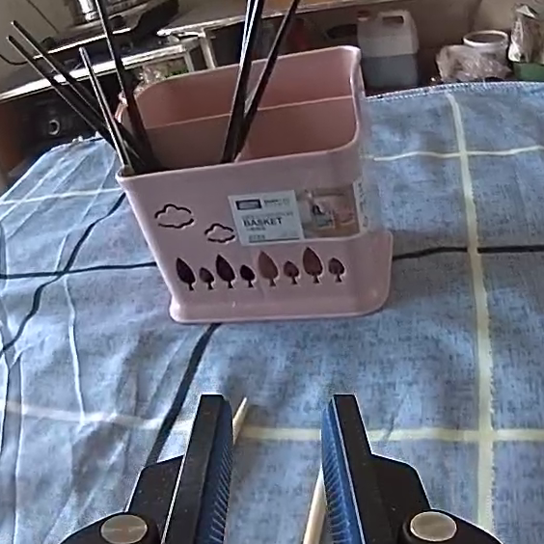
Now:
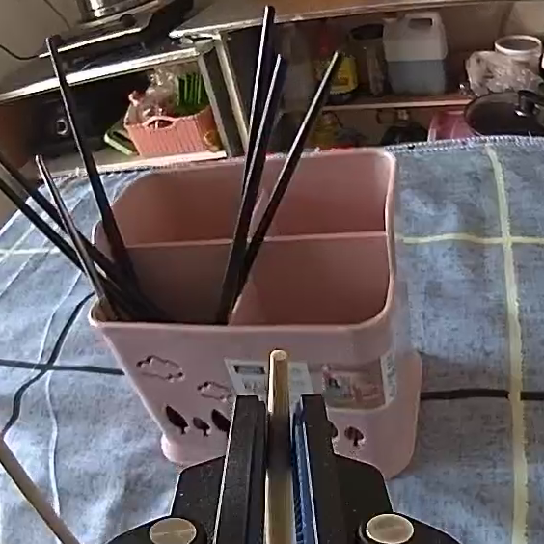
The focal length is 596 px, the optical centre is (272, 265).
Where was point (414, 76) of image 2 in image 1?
[388, 71]
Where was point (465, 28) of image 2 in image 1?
[435, 25]
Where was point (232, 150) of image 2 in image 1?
hidden
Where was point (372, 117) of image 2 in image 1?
hidden
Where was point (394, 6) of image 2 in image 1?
[367, 0]
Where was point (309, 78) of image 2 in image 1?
hidden
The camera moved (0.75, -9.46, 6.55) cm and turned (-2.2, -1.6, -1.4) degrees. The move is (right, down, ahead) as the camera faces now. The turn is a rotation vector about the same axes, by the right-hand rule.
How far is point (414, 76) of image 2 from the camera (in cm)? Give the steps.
In image 1: (388, 71)
Lens distortion: too large to triangulate
Depth ≈ 147.0 cm
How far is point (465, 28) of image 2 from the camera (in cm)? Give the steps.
In image 1: (435, 25)
Lens distortion: too large to triangulate
Depth ≈ 144.9 cm
